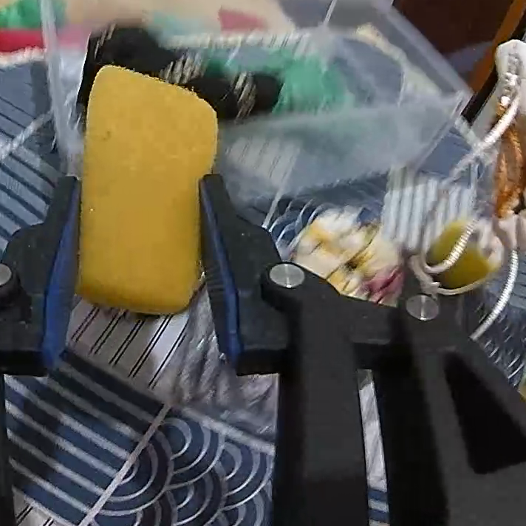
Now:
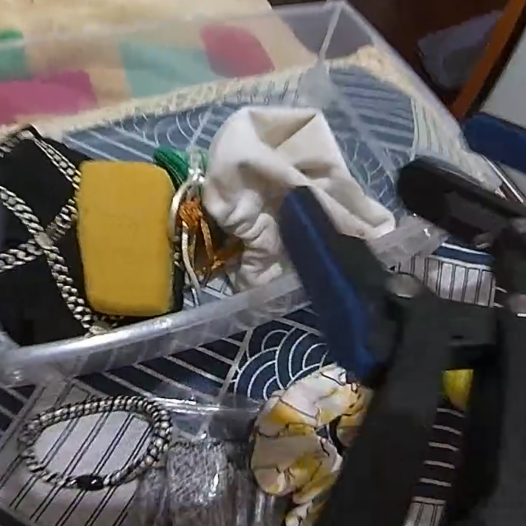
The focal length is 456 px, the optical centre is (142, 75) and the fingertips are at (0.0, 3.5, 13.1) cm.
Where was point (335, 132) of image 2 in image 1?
[335, 72]
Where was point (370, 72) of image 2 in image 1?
[368, 42]
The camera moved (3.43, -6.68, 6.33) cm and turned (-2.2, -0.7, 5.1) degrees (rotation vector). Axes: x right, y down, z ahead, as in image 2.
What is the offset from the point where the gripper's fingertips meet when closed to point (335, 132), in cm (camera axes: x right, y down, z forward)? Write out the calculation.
In image 1: (335, 72)
Lens distortion: noticeable, but triangulation still works here
Without the rotation = (335, 72) rotated by (2.2, 0.7, -5.1) degrees = (340, 37)
Disparity in y = 37 - 132 = -95 px
Pixels from centre = 37 - 75 = -38 px
Depth = (focal length · move down - pixels from centre · move ahead) / disparity = (456 · (-6.68) - (-38) · 6.33) / (-95) = (-3046.08 - (-240.54)) / (-95) = -2805.54 / (-95) = 29.5 cm
Right of the camera ≈ 13.5 cm
Down from the camera ≈ 4.0 cm
From the fingertips = (right, down, depth) - fingertips = (13.5, 4.0, 29.5) - (0.0, 3.5, 13.1) = (13.5, 0.5, 16.4) cm
Between the fingers? no
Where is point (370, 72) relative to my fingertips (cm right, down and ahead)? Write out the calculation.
In image 1: (368, 42)
Lens distortion: too large to triangulate
Depth by eye ≈ 26.7 cm
Right of the camera ≈ 14.7 cm
Down from the camera ≈ -0.2 cm
From the fingertips = (right, down, depth) - fingertips = (14.7, -0.2, 26.7) - (0.0, 3.5, 13.1) = (14.7, -3.7, 13.6) cm
Between the fingers? no
